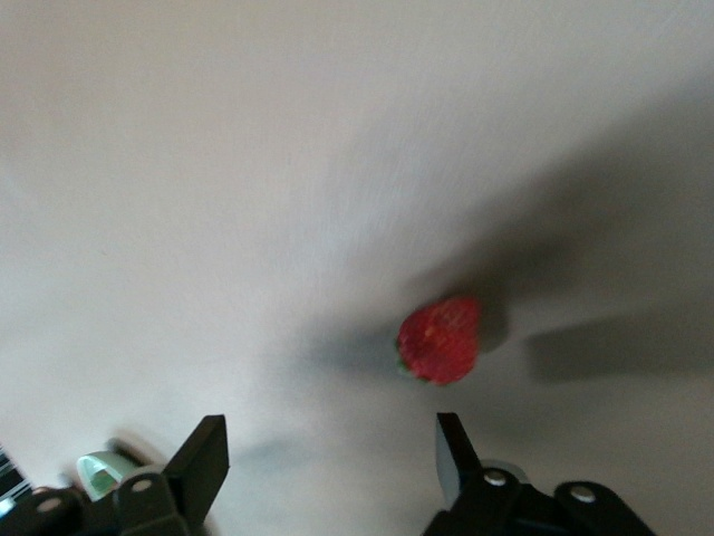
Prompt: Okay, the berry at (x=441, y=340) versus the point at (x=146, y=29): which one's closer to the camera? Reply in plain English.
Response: Of the berry at (x=441, y=340) and the point at (x=146, y=29), the one in front from the camera's view is the berry at (x=441, y=340).

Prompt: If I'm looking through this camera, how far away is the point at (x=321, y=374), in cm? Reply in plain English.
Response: From where the picture was taken, the point at (x=321, y=374) is about 24.1 centimeters away.

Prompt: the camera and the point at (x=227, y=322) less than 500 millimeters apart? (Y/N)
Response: Y

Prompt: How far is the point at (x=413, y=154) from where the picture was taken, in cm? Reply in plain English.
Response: Measured from the camera, the point at (x=413, y=154) is 15.7 centimeters away.

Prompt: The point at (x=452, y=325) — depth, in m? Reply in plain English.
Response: The distance from the camera to the point at (x=452, y=325) is 0.158 meters.

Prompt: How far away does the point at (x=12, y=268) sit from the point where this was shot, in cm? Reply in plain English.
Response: The point at (x=12, y=268) lies at roughly 40.9 centimeters from the camera.

